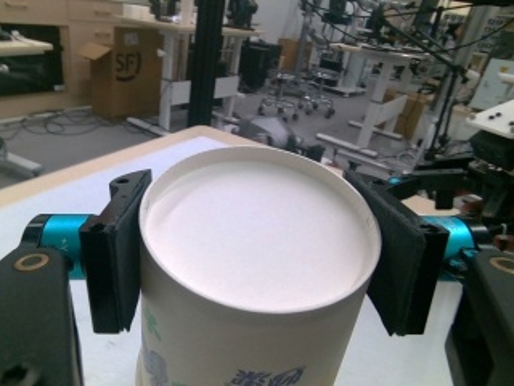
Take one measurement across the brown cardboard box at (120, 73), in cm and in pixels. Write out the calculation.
Real size: about 64.1 cm
Edges: (120, 26), (120, 118)
Apparent size = 118 - 26 = 92 px
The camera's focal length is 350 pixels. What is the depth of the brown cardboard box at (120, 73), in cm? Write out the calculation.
Distance = focal length * real size / apparent size = 350 * 64.1 / 92 = 243.9 cm
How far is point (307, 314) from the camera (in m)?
0.07
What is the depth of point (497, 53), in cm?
341.9
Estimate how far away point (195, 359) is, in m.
0.08
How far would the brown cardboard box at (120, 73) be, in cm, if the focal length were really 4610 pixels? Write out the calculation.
Distance = focal length * real size / apparent size = 4610 * 64.1 / 92 = 3212.0 cm
